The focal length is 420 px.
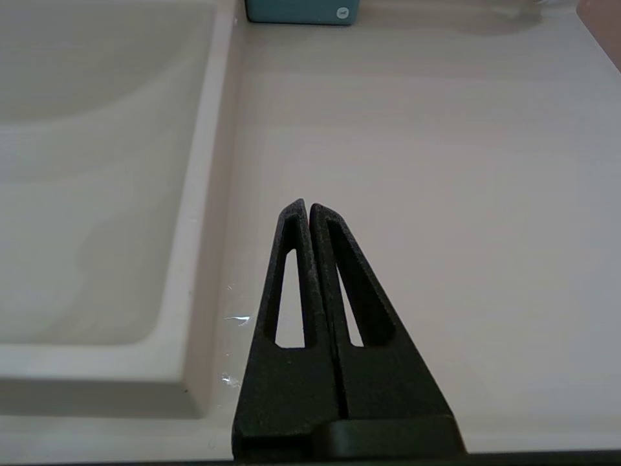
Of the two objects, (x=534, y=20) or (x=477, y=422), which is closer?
(x=477, y=422)

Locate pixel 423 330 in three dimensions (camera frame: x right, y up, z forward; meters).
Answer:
(0.069, -0.060, 0.263)

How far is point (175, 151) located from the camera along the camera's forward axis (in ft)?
1.084

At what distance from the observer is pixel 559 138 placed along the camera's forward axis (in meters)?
0.366

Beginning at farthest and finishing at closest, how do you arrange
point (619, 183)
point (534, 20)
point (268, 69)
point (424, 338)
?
1. point (534, 20)
2. point (268, 69)
3. point (619, 183)
4. point (424, 338)

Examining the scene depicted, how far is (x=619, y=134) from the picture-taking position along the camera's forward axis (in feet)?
1.225

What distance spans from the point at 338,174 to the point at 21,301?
0.848ft

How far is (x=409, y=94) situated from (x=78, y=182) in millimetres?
309

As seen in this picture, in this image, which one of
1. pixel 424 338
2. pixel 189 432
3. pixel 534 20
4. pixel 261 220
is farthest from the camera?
pixel 534 20

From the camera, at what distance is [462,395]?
0.243 meters

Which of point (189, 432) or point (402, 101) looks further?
point (402, 101)

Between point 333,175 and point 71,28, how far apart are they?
27.1cm

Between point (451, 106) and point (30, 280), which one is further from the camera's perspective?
point (451, 106)

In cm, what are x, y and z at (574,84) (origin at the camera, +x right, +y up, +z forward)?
(24.8, 14.0, 40.9)

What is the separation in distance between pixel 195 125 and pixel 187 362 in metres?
0.161

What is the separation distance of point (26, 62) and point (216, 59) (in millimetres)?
202

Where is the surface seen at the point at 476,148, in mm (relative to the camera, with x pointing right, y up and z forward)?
(136, 70, 353)

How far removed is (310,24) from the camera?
43.5cm

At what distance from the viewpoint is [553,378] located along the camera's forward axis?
25.2 cm

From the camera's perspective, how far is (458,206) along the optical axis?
12.51 inches

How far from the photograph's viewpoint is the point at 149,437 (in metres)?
0.223

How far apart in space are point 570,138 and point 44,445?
442mm

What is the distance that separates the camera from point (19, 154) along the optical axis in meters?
0.383
